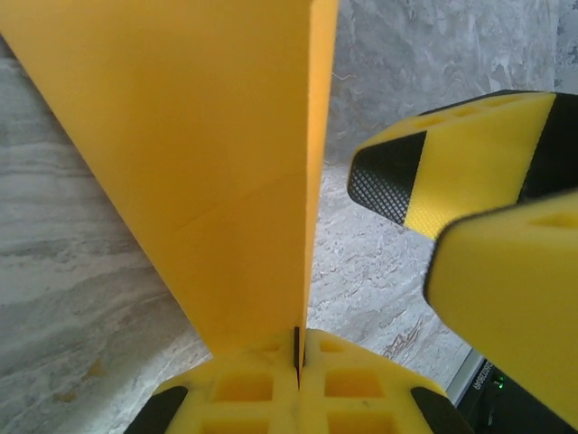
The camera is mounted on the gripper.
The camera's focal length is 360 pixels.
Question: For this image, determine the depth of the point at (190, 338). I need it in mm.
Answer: 103 mm from the camera.

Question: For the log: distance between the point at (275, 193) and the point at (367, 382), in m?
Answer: My estimate is 0.049 m.

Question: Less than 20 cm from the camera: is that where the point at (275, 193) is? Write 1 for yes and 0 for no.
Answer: 1

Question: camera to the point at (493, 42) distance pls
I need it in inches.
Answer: Looks like 10.3 in.

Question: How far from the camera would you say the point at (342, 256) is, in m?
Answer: Roughly 0.153 m from the viewpoint.

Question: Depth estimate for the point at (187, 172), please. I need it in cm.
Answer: Looks like 8.8 cm.

